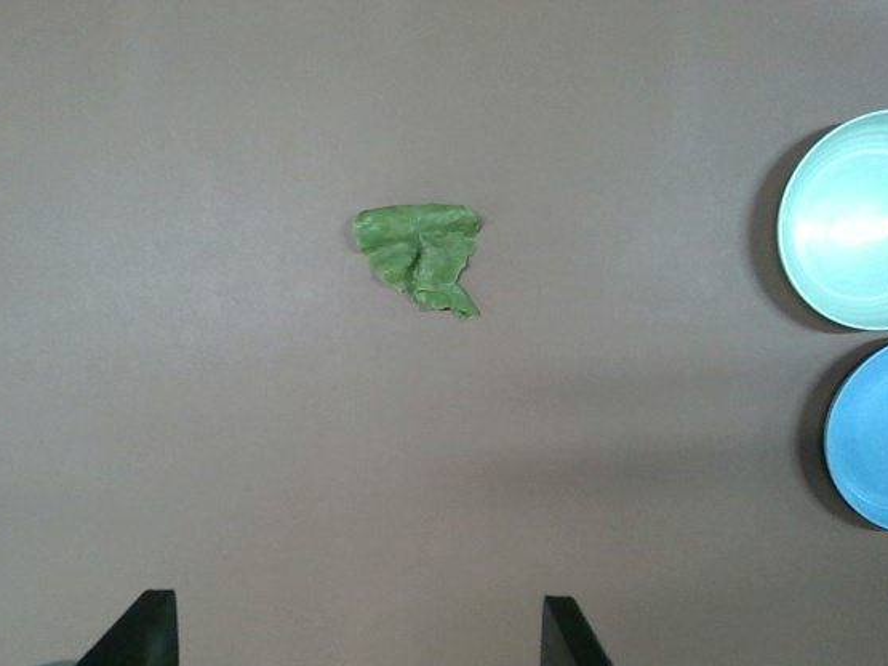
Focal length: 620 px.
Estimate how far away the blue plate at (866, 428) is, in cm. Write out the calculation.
Real size ≈ 15.7 cm
Edge pixels: (865, 361), (865, 517)
Apparent size = 517 - 361 = 156 px
Depth = focal length * real size / apparent size = 620 * 15.7 / 156 = 62.4 cm
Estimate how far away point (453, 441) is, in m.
0.63
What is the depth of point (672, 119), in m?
0.58
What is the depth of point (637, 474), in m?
0.63
